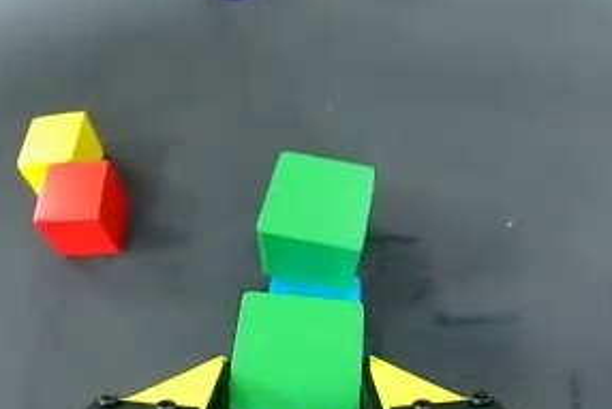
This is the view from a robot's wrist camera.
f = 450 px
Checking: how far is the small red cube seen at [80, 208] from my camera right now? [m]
I'd say 0.161m.
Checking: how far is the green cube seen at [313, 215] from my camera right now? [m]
I'd say 0.127m.
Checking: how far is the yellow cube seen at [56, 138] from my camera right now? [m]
I'd say 0.181m.
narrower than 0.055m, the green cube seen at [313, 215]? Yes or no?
Yes.
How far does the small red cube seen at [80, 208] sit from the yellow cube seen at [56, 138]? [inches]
Around 1.8in, point to point.
